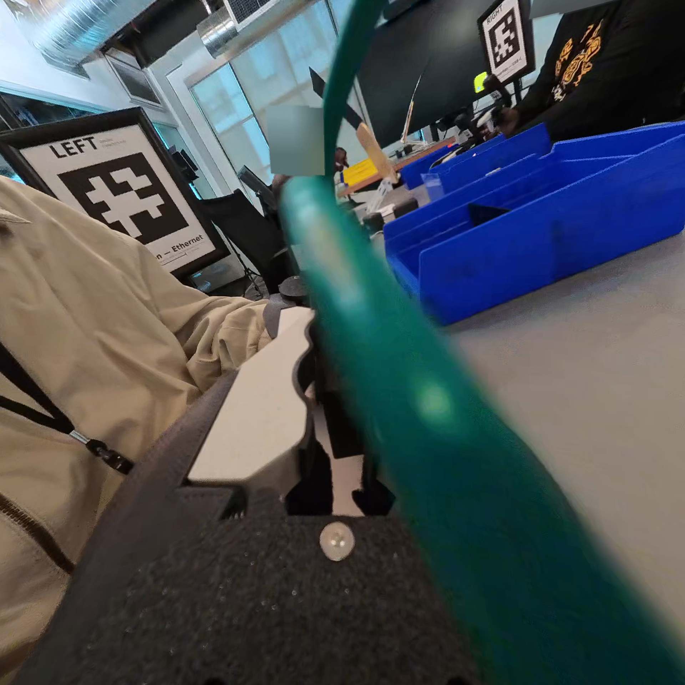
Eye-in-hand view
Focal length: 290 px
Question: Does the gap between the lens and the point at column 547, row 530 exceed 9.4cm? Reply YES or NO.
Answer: NO

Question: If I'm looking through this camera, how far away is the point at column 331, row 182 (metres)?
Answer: Looks like 0.125m.

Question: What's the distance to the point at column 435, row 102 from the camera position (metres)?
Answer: Approximately 3.165m.

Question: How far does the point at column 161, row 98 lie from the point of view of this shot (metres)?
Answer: Around 3.879m.

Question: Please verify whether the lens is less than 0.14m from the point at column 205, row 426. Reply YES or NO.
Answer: YES

